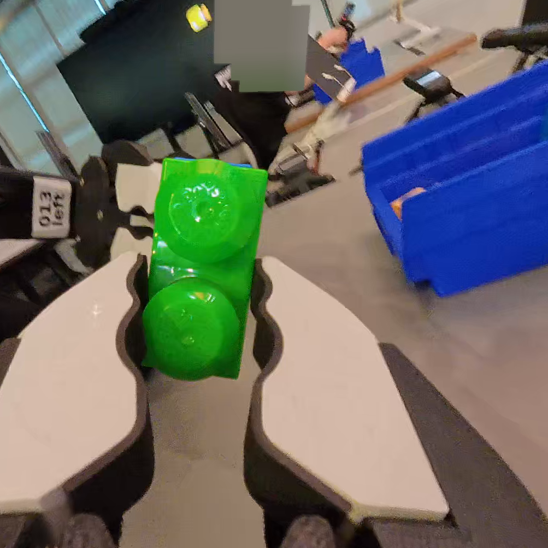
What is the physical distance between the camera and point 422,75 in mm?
938

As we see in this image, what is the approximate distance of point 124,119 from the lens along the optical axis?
398.4cm

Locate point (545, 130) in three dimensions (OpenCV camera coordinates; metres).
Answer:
(0.269, -0.146, 0.517)

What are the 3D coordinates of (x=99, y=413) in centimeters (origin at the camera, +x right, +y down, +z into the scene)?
(-3.1, 2.4, 7.2)

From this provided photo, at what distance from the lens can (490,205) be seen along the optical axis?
14.13 inches

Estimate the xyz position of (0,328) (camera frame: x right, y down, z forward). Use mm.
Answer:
(-287, 57, 412)

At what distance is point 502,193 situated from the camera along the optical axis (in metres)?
0.354

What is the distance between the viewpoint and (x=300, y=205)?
79.0 cm

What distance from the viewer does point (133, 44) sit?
12.108ft

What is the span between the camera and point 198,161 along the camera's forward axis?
112 mm

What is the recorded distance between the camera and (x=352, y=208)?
67.5 centimetres

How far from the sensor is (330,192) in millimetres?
781
